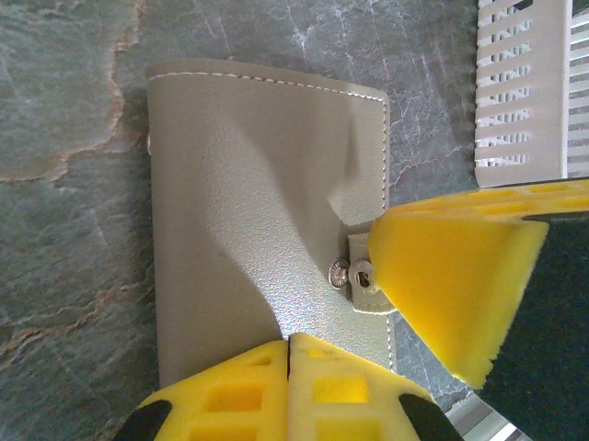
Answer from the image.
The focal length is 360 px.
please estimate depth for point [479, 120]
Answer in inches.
6.9 in.
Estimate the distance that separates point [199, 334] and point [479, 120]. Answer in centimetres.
16.7 cm.
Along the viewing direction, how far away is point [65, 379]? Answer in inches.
3.1 in.
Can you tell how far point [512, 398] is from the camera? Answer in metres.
0.065 m.
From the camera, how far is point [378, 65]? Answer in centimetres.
13.6 cm.
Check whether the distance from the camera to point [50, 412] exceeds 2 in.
Yes.
